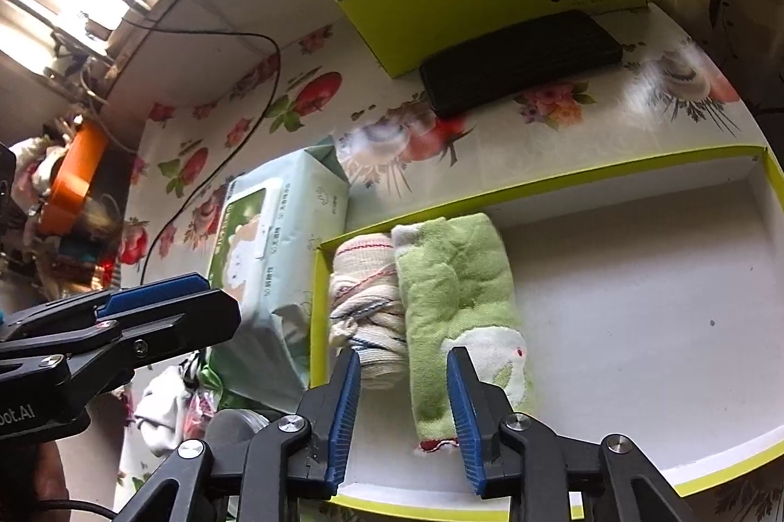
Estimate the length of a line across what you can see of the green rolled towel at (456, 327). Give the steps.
True size ≈ 5.3 cm
Opposite edges: (406, 337), (519, 316)
Size in the image = √((519 − 406)² + (337 − 316)²) = 115 px
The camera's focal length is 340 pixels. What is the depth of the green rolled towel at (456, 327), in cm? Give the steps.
Distance from the camera = focal length × true size / size in the image = 340 × 5.3 / 115 = 15.7 cm
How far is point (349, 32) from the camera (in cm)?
35.9
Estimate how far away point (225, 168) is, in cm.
37.9
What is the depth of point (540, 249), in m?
0.173
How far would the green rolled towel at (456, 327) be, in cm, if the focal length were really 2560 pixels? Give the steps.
Distance from the camera = focal length × true size / size in the image = 2560 × 5.3 / 115 = 118.0 cm
